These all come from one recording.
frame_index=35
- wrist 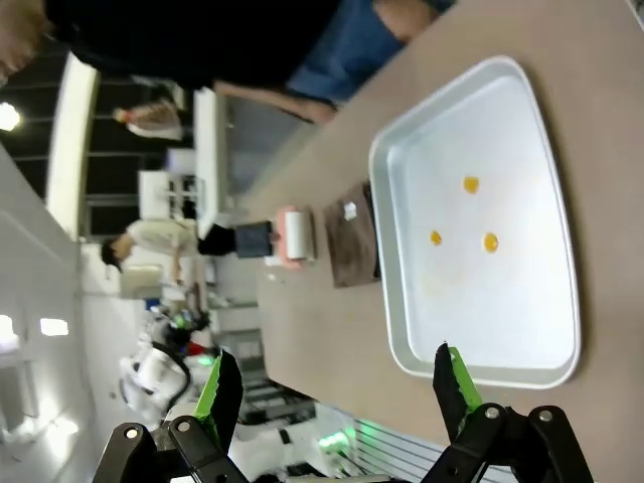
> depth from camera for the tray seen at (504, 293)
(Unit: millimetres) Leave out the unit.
380
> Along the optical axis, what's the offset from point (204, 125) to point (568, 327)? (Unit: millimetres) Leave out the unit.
-1869
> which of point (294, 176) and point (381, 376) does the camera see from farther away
point (294, 176)
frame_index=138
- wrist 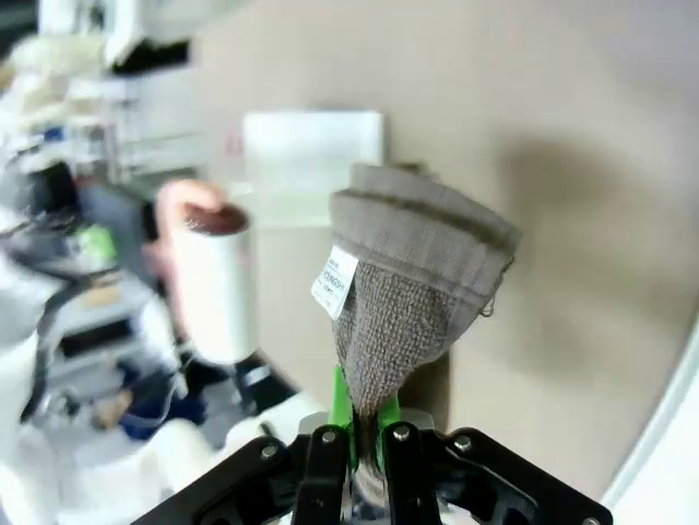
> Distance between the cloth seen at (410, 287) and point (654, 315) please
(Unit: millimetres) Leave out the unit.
194
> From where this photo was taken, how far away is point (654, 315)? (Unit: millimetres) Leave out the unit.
199
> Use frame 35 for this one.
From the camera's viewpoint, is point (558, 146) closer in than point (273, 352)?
yes
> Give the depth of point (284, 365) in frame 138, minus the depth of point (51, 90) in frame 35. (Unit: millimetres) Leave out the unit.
-3402
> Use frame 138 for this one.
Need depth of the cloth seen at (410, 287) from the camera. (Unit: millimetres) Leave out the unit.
117
